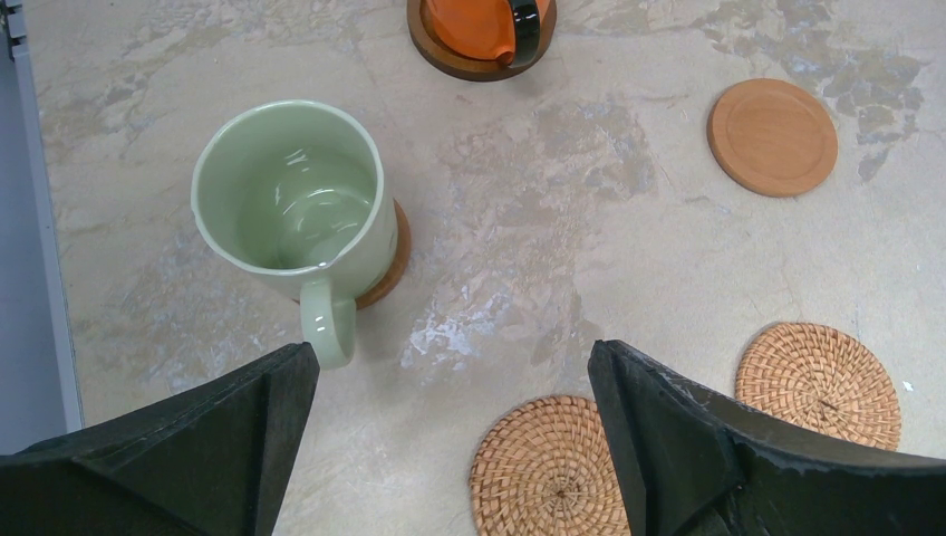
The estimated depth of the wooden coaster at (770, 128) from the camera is 33.4 cm.
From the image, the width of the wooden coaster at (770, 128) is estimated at 9.2 cm.
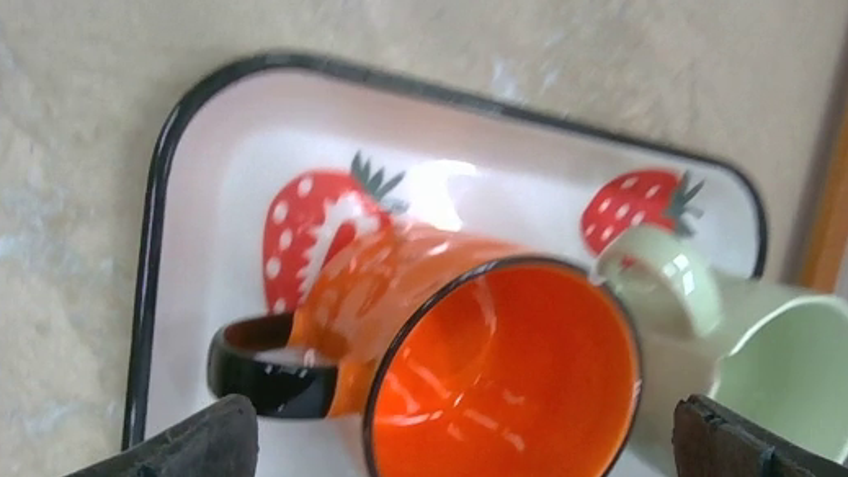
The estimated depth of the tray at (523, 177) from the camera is 27.6 cm.
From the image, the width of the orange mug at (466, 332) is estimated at 7.1 cm.
